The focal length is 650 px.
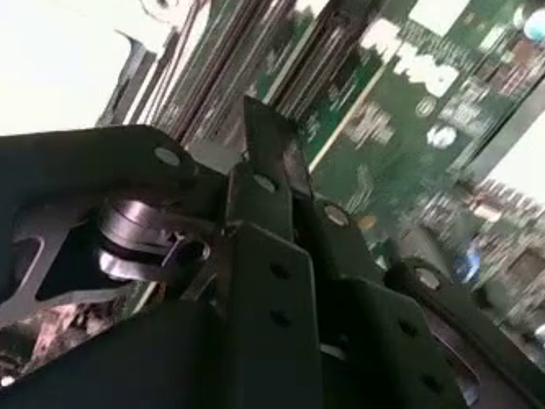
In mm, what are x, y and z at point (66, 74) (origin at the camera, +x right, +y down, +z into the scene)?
(-62, -39, 189)

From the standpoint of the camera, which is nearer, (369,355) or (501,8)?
(369,355)

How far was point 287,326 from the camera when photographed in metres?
0.087

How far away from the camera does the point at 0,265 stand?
0.075 meters

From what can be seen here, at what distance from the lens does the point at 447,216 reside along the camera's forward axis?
0.234 metres

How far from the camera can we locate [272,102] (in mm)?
201

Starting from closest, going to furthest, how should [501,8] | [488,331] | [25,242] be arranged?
1. [25,242]
2. [488,331]
3. [501,8]

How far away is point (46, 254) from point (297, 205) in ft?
0.181

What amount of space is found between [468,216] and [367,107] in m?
0.058

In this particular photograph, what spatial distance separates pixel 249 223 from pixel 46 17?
111 mm

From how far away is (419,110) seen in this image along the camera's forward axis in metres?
0.210

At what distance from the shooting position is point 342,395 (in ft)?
0.297

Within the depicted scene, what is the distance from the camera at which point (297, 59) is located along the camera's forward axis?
0.193 m

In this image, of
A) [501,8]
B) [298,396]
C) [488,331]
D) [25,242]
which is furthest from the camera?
[501,8]

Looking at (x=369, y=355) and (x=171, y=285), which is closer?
(x=369, y=355)

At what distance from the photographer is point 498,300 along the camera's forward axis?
25.7 centimetres

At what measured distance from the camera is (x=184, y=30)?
0.187 m

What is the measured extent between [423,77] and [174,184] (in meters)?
0.115

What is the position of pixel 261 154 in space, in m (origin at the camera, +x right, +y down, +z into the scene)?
(-0.003, -0.011, 0.143)

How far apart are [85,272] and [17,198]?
25 mm

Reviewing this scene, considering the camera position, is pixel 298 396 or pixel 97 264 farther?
pixel 97 264

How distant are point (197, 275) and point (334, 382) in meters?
0.029

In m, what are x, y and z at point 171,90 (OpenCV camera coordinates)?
(-0.032, -0.035, 0.199)
